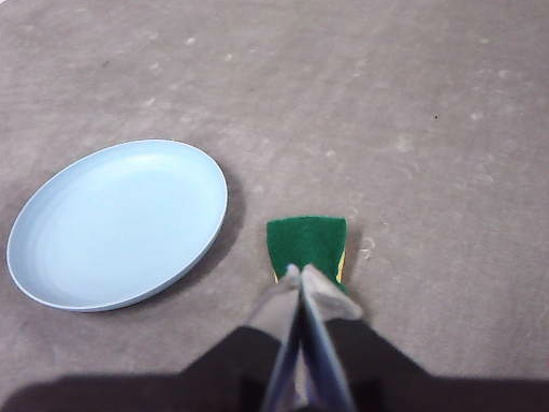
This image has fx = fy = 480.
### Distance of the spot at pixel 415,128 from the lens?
503mm

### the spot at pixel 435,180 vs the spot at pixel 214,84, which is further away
the spot at pixel 214,84

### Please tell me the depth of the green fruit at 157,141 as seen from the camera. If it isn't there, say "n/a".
n/a

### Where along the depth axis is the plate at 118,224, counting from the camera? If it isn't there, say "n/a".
478mm

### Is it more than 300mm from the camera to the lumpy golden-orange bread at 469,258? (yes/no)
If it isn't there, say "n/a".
n/a

